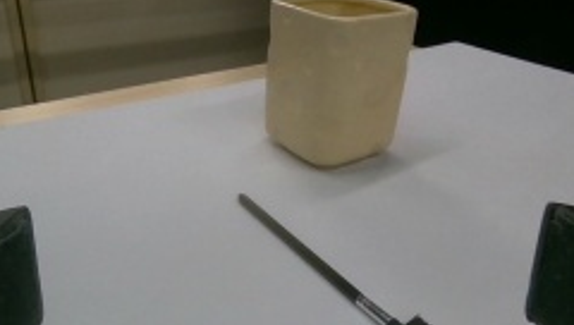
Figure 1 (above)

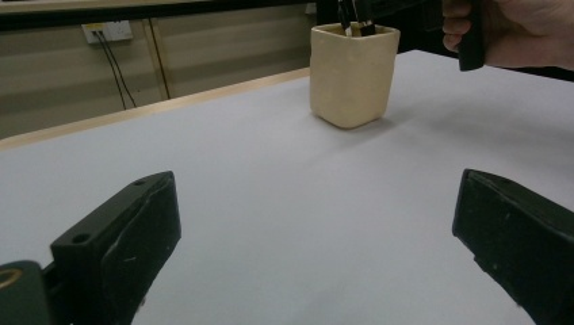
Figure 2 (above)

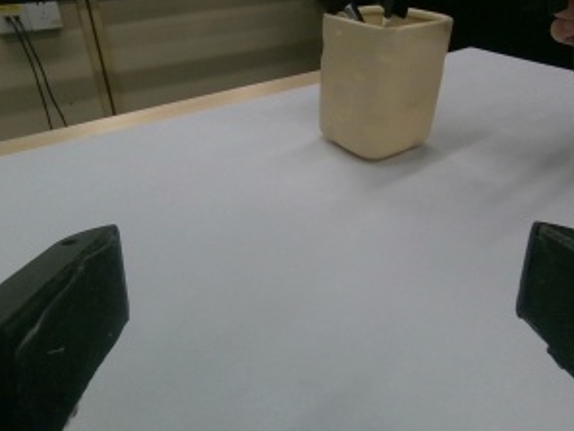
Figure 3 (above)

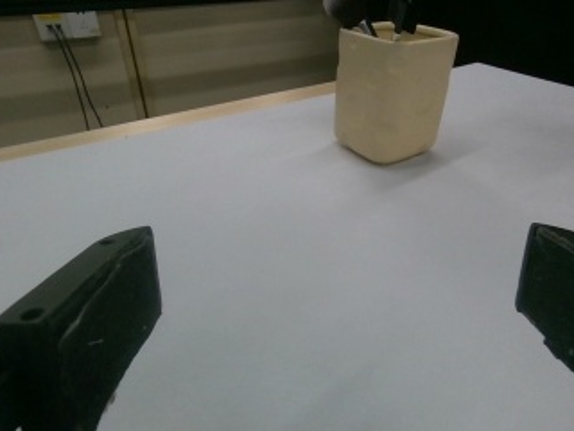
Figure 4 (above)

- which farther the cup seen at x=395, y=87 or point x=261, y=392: the cup seen at x=395, y=87
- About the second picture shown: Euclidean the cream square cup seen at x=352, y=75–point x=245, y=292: 24.2 cm
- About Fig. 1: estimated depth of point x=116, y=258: 27.2 cm
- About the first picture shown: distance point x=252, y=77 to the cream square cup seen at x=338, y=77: 29.6 cm
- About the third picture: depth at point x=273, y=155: 37.0 cm
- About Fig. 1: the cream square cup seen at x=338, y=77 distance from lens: 34.7 cm
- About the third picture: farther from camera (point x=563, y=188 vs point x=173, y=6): point x=173, y=6
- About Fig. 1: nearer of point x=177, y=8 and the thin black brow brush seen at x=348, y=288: the thin black brow brush seen at x=348, y=288
